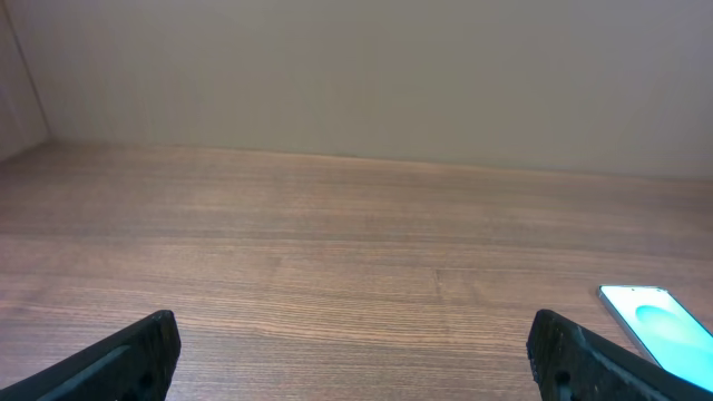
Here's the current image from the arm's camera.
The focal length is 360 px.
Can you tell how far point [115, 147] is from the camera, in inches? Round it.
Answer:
25
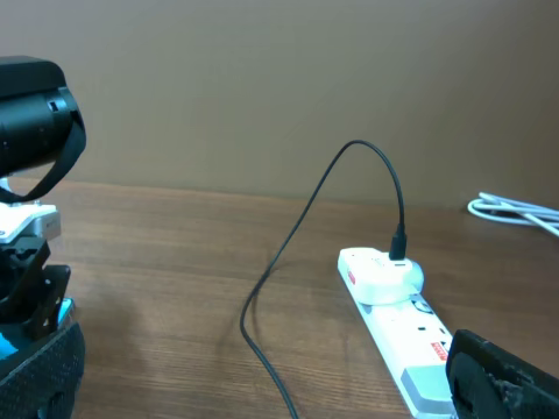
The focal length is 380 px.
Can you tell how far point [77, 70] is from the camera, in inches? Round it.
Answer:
23
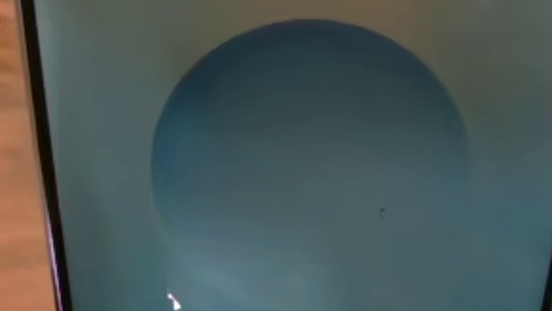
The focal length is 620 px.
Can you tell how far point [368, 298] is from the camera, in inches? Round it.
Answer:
3
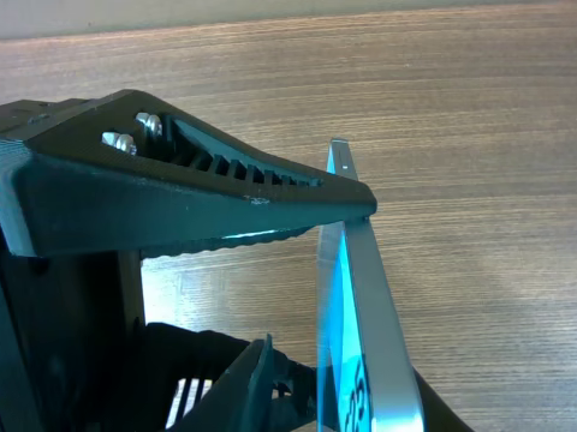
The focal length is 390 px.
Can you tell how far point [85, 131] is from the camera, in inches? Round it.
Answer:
3
